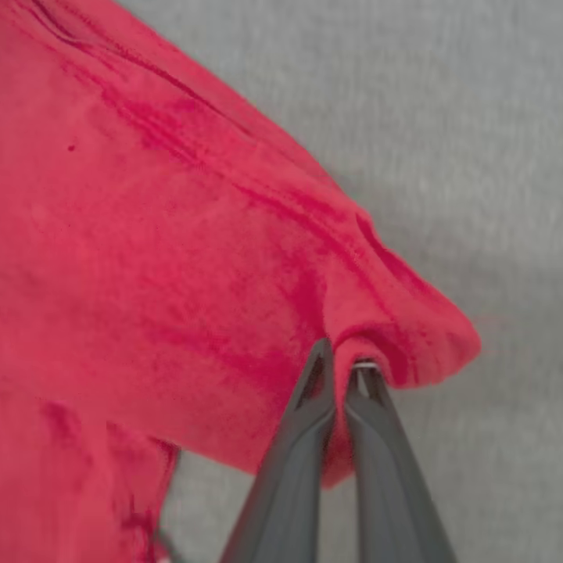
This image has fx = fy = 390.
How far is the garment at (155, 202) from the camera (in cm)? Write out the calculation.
True span ≈ 18.7 cm
Opposite edges: (155, 35), (155, 510)
Span in pixels = 510 − 35 = 475 px
Depth = focal length × true span / span in pixels = 390 × 18.7 / 475 = 15.4 cm
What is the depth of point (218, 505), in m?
0.150
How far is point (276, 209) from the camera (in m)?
0.149
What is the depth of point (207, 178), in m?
0.150
